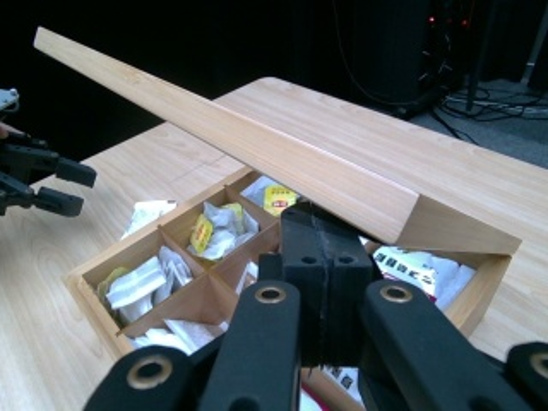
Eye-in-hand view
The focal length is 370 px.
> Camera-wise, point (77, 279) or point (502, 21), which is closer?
point (77, 279)
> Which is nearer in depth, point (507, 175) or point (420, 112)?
point (507, 175)
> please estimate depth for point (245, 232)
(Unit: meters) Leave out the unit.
0.311
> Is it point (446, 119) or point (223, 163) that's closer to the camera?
point (223, 163)
